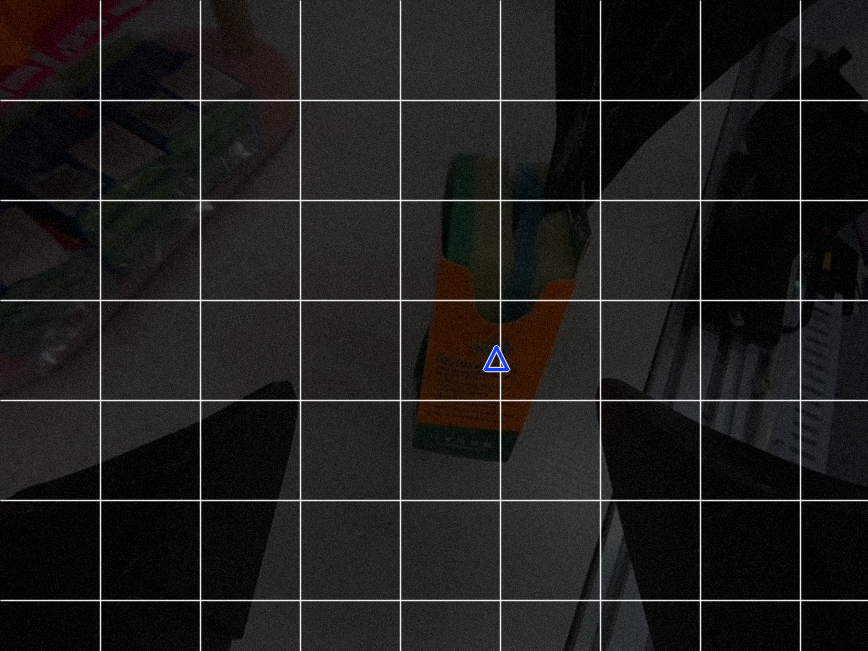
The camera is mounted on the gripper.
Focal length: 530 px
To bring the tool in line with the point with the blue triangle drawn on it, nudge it right.
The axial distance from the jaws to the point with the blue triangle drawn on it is 4 centimetres.
